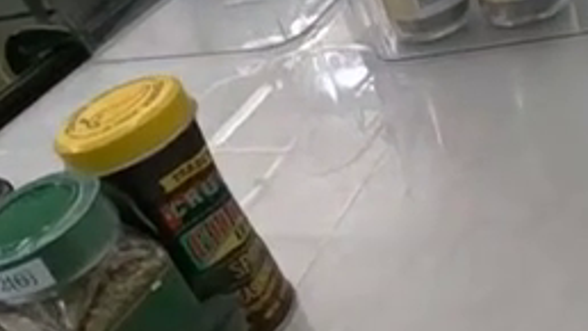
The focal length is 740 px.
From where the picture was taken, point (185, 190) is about 0.27 meters away.
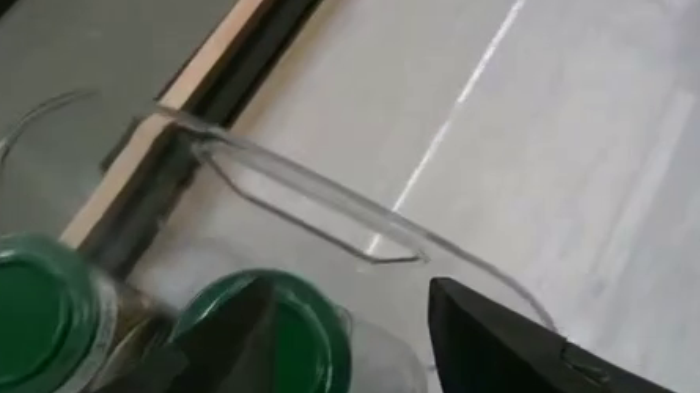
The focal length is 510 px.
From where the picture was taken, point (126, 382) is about 0.06 meters away.
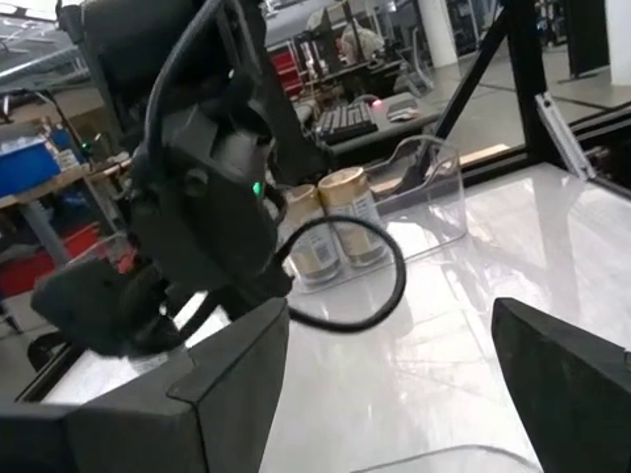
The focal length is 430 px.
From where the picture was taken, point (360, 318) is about 0.44 meters away.
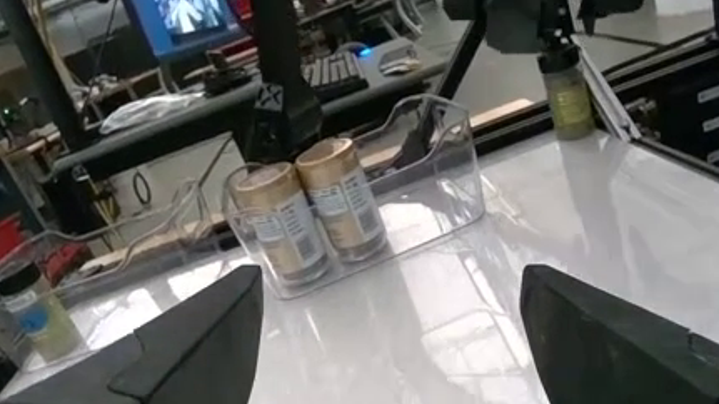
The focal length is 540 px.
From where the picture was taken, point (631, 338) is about 0.07 meters away.
